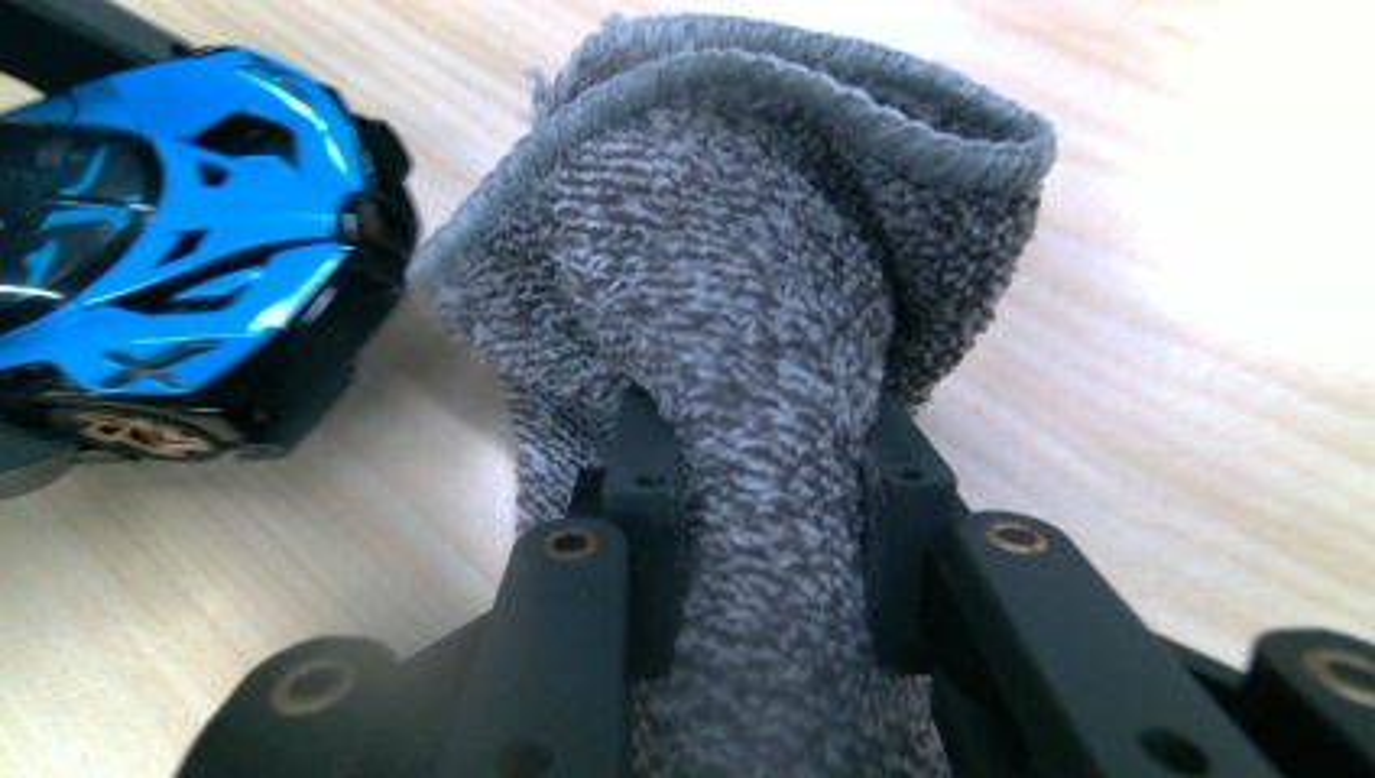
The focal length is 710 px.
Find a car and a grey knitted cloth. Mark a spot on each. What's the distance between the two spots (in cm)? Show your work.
Car: pixel (209, 212), depth ≈ 10.6 cm
Grey knitted cloth: pixel (737, 238), depth ≈ 7.9 cm
Difference across the image ≈ 7.8 cm
Depth difference = 10.6 - 7.9 = 2.7 cm
Total distance = √(difference across the image² + depth difference²) = √(7.8² + 2.7²) = 8.3 cm
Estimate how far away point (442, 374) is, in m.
0.134
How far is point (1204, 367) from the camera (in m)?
0.129
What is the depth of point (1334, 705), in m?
0.050
